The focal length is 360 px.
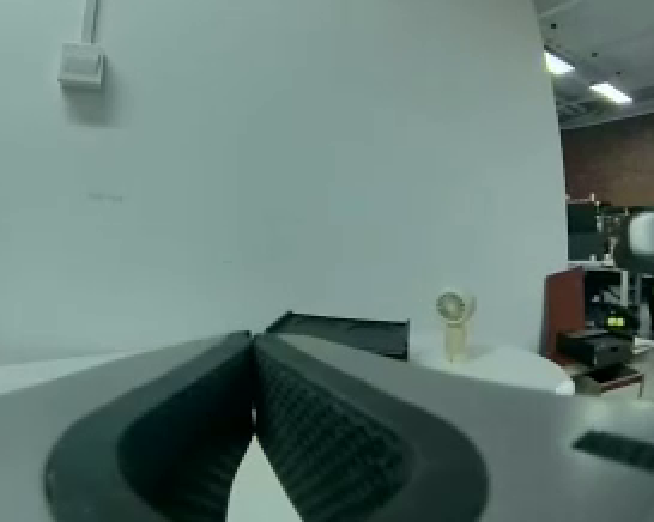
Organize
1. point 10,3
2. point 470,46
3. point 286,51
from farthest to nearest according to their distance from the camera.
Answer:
point 470,46
point 286,51
point 10,3

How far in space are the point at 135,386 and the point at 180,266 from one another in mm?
691

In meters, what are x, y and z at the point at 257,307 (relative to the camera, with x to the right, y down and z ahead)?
(-0.153, 0.108, 0.825)

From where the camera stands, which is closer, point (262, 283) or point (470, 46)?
point (262, 283)

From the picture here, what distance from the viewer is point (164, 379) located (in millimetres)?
84

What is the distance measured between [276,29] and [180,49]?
25.4cm

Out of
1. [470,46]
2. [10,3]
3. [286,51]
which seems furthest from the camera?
[470,46]

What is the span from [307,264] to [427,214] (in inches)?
16.28

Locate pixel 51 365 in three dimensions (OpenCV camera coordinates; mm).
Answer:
(-474, 219, 551)

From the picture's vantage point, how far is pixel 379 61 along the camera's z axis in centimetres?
92.7

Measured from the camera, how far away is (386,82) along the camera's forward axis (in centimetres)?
94.7

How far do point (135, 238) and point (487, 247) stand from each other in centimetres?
108.5

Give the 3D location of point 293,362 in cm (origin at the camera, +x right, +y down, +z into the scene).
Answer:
(-0.8, 2.8, 10.0)

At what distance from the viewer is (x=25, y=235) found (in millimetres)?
548

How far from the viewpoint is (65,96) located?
538 mm

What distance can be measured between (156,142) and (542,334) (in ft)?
5.288

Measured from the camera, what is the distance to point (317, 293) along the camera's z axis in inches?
35.50

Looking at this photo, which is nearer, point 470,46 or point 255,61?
point 255,61

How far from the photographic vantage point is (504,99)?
125.4 centimetres

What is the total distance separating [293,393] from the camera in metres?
0.098

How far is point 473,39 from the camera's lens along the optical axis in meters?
1.149

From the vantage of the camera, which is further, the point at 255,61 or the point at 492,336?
the point at 492,336

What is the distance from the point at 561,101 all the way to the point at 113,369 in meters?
4.180
